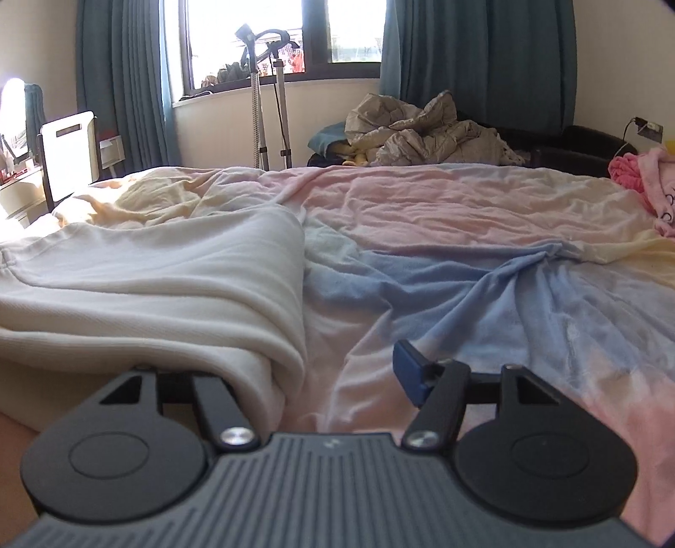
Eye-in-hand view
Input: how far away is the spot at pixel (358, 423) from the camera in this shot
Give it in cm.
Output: Roughly 14.8 cm from the viewpoint.
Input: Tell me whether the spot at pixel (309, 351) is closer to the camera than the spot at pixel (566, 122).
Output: yes
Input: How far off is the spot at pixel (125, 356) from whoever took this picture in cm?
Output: Around 8.4 cm.
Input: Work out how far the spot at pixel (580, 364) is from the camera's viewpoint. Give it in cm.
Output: 15.6 cm from the camera.
